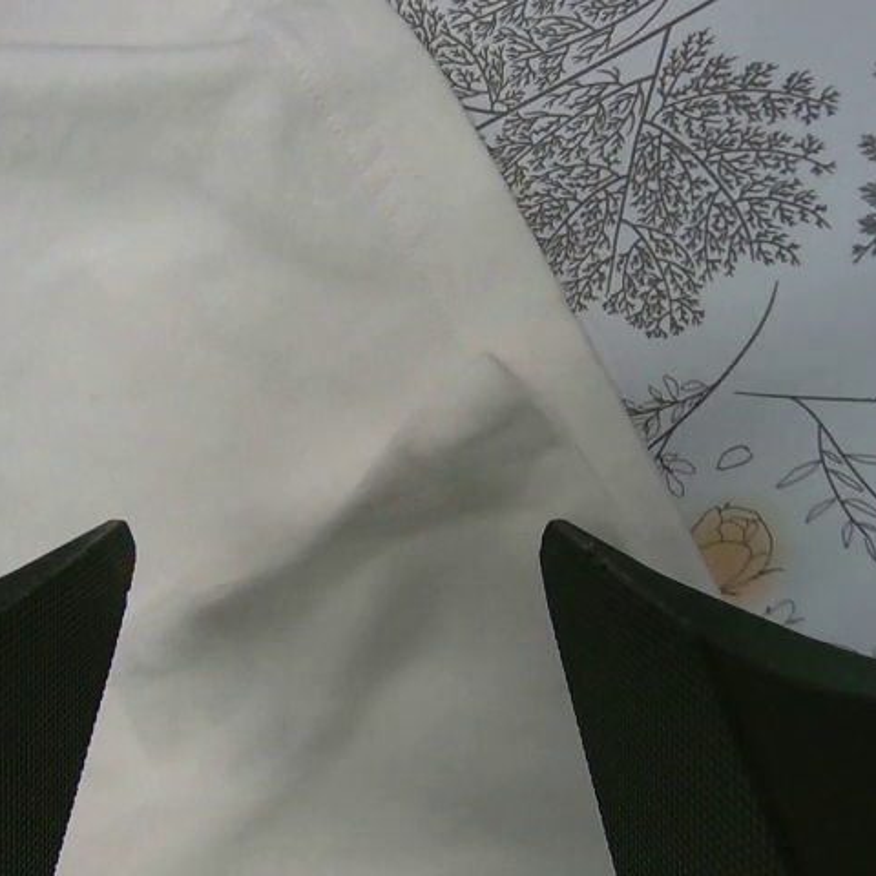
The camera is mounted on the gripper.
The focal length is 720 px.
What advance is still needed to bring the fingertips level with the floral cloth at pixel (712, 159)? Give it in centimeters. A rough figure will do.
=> 5
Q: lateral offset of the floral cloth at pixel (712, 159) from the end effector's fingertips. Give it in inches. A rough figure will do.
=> right by 3
